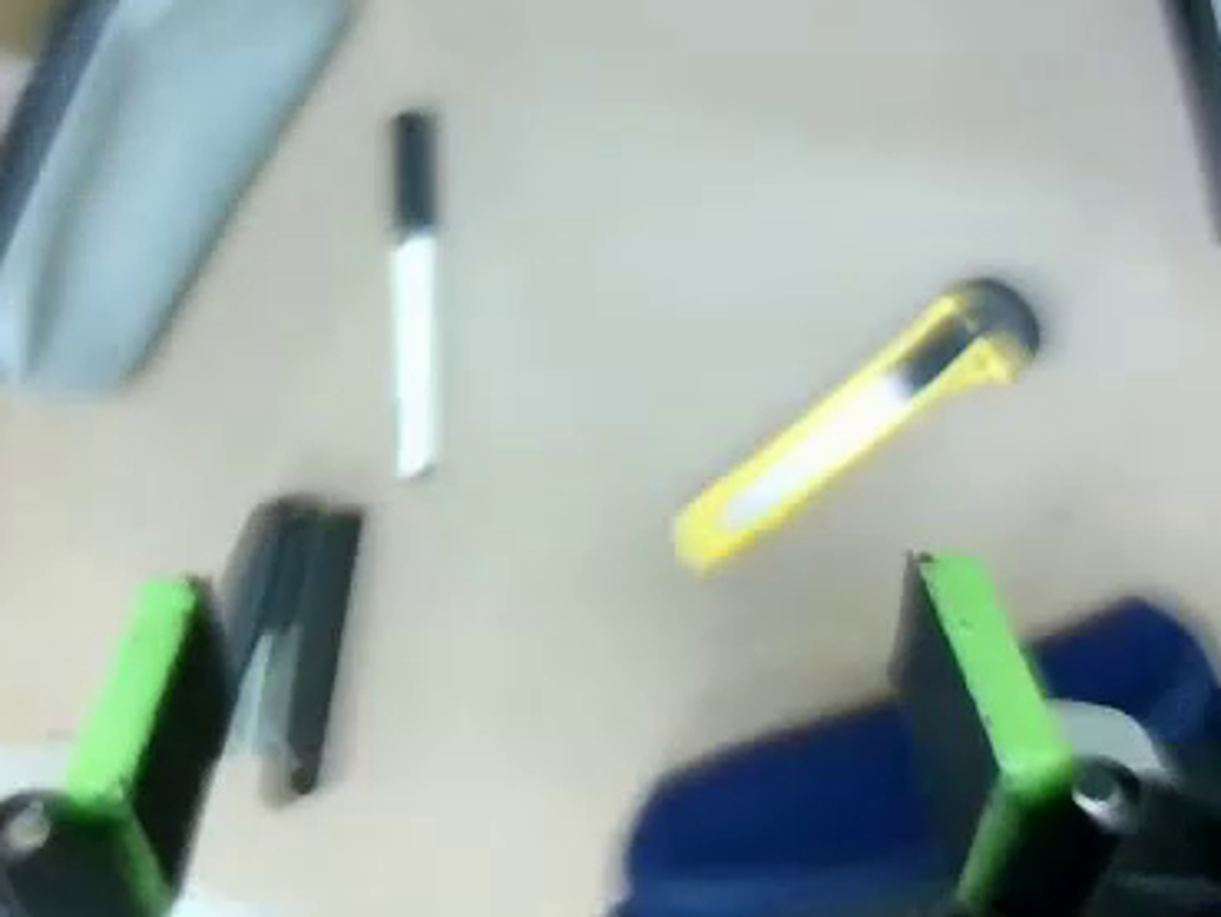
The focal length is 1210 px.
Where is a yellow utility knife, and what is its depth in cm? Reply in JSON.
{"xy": [855, 422], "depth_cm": 40.2}
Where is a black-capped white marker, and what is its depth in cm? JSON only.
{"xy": [408, 292], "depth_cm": 45.0}
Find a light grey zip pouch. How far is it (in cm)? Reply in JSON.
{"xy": [147, 167], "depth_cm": 43.2}
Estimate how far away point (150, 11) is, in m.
0.399
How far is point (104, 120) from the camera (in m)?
0.409
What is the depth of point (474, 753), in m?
0.440
